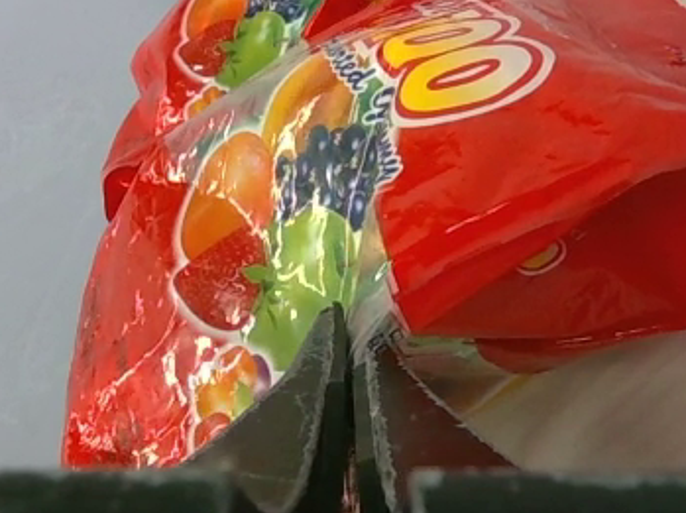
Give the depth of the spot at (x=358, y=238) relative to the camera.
14.3 cm
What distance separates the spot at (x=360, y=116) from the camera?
15.7 cm
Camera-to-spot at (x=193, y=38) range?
31.1 cm
